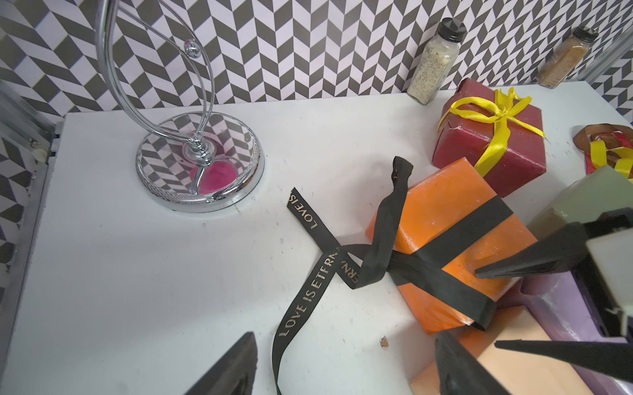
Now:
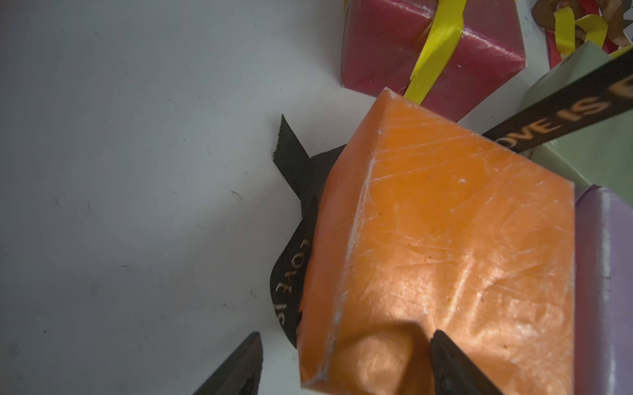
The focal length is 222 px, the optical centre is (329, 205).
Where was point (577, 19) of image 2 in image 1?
[611, 148]
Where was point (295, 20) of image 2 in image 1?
[407, 127]
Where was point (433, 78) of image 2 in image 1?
[488, 169]
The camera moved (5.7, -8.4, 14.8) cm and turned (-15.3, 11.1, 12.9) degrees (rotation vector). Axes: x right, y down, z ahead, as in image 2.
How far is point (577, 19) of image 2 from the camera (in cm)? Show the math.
Same point in image 1: (611, 148)
Lens distortion: small, but non-square pixels can throw off triangulation
Depth by eye ≈ 31.8 cm
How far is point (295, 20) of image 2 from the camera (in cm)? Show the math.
Same point in image 1: (407, 127)
Lens distortion: small, but non-square pixels can throw off triangulation
Depth by eye ≈ 22.5 cm
